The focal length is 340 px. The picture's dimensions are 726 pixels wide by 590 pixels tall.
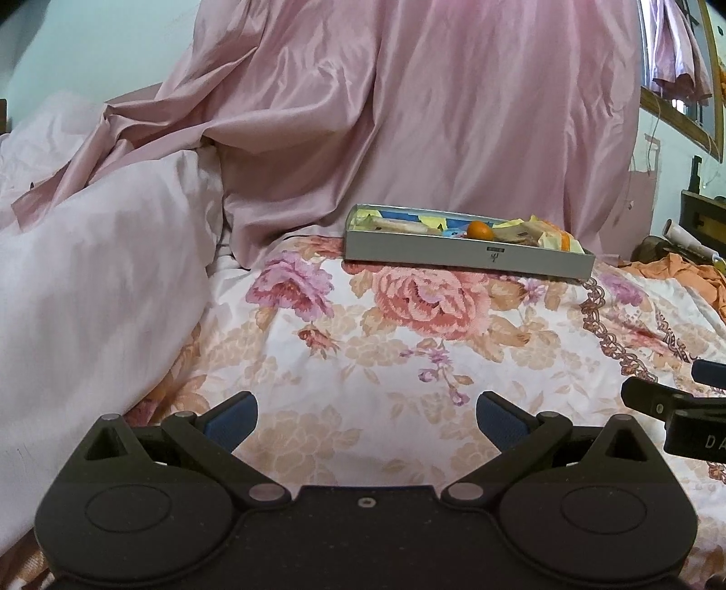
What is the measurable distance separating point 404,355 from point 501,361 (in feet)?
0.359

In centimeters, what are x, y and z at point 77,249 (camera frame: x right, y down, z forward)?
(-18.8, -4.1, 15.8)

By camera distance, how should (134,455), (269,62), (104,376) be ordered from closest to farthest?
(134,455) → (104,376) → (269,62)

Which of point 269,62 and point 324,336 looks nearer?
point 324,336

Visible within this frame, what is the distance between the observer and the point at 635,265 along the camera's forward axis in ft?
2.554

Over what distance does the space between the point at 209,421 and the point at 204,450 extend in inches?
1.12

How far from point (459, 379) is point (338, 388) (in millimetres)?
121

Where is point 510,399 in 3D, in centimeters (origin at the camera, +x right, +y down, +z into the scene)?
(13.8, 8.3, 29.7)

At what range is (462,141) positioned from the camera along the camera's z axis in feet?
1.955

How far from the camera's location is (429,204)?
644mm

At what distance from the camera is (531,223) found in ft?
1.581

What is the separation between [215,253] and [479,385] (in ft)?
1.299

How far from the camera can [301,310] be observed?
1.235ft

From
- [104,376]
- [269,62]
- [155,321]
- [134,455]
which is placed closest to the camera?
[134,455]

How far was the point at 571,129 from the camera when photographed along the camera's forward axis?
0.658 m

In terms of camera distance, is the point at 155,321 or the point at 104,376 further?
the point at 155,321

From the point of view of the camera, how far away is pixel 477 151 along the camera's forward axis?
1.952 ft

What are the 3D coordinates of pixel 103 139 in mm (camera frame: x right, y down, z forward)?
(-348, -230, 302)

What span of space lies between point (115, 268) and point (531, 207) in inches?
31.28

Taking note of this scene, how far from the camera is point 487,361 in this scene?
0.348m

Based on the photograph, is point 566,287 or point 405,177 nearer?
point 566,287

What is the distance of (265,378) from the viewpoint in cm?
30.0

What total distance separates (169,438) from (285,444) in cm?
15.9
